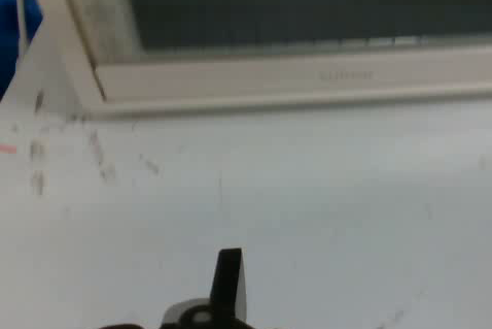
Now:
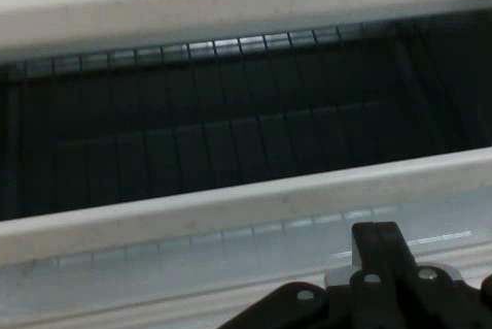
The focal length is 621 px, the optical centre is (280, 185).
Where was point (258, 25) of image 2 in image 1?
out of view
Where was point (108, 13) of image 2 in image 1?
out of view
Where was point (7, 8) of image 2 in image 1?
out of view
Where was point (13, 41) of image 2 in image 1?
out of view
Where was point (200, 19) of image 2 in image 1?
out of view
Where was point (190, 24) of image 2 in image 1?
out of view
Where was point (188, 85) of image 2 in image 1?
out of view
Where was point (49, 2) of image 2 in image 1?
out of view
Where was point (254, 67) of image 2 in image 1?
out of view
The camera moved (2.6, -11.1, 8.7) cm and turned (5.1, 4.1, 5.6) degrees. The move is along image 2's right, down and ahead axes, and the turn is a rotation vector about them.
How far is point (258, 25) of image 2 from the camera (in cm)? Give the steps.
Same point in image 1: out of view, so can't triangulate
Depth ~ 23.6 cm
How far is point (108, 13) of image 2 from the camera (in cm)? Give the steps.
Same point in image 1: out of view, so can't triangulate
Depth ~ 22.0 cm
